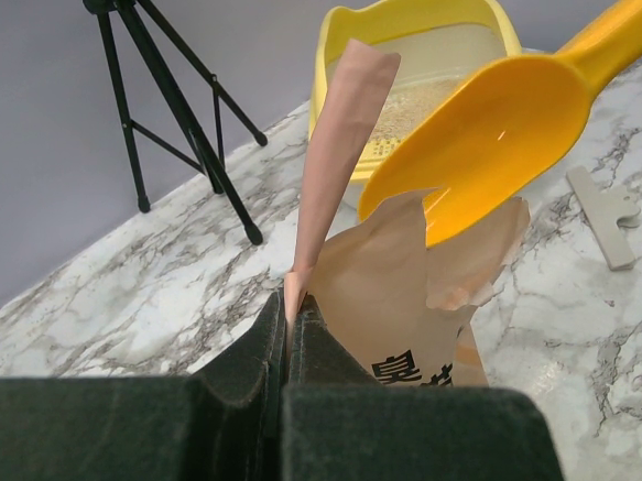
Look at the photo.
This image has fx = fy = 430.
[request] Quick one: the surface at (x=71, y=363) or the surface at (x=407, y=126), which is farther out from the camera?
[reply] the surface at (x=407, y=126)
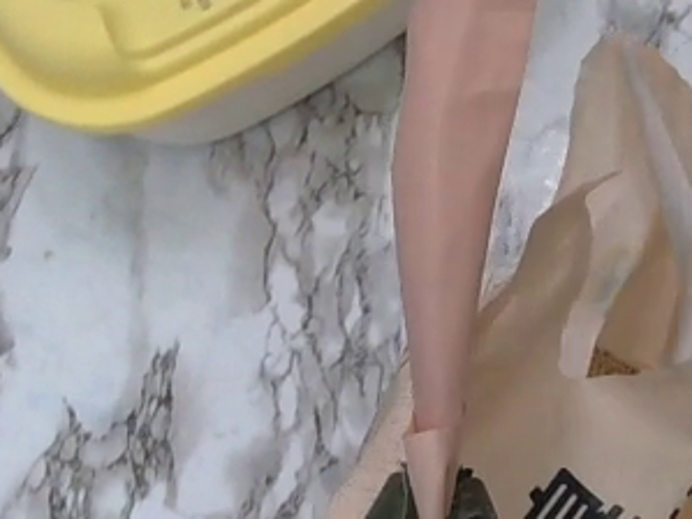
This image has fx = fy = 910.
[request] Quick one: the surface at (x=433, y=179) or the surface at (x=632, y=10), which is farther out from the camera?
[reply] the surface at (x=632, y=10)
